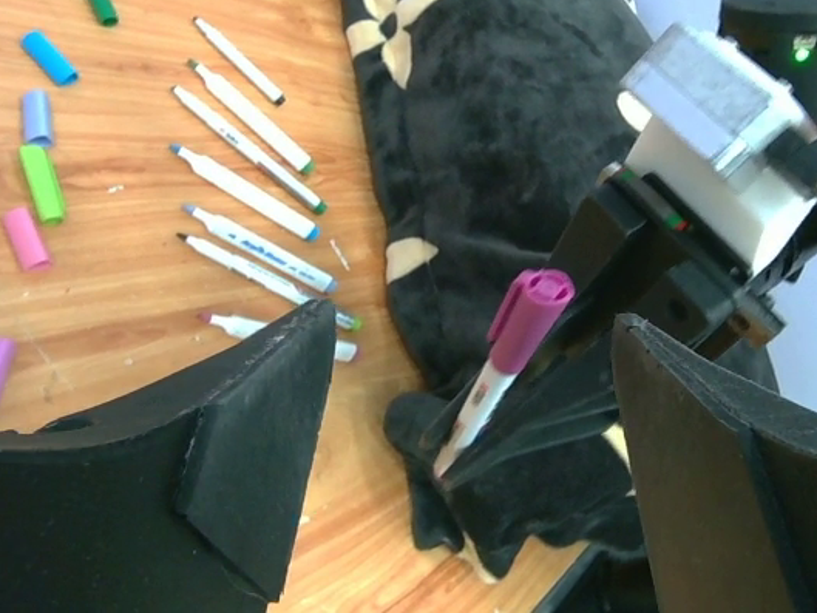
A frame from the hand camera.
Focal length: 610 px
Query: Tell me if the tool tip is pointed at the purple pen cap at column 538, row 295 with no more than 2.7 cm of miss.
(A) No
(B) Yes
Result: B
Query: how much further does the gripper need to advance to be level with the purple pen cap at column 538, row 295
Result: 0.9 cm
Query: Does the end effector have to travel left to line up with the blue cap at column 37, row 115?
(A) Yes
(B) No
Result: A
Query: How far forward is the blue cap at column 37, row 115, measured from the fingertips along where the gripper points?
(A) 31.0 cm
(B) 9.6 cm
(C) 55.8 cm
(D) 17.2 cm
Result: D
